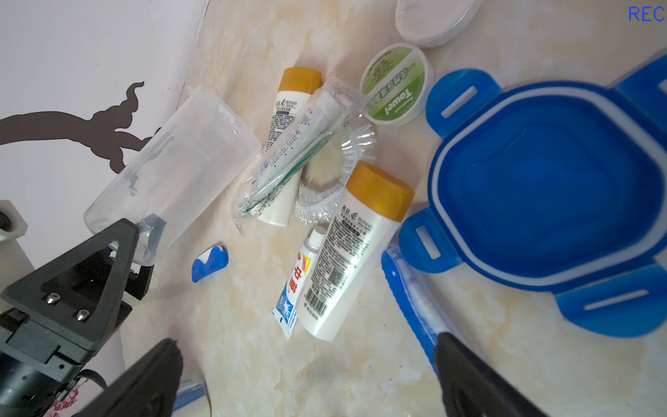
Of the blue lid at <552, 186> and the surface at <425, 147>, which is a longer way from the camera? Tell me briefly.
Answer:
The surface at <425, 147> is the farther one.
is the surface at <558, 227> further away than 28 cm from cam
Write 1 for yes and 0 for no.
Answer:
0
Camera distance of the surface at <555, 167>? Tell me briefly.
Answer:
13.0 cm or so.
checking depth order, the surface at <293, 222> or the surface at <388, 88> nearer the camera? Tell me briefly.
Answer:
The surface at <388, 88> is closest.
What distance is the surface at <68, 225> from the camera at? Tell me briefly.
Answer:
The camera is 51.1 cm from the surface at <68, 225>.
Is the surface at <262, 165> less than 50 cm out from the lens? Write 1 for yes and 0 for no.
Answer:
1
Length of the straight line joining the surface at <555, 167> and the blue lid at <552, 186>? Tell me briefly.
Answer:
I get 0.8 cm.
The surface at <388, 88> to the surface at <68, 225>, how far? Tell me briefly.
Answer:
roughly 69.8 cm
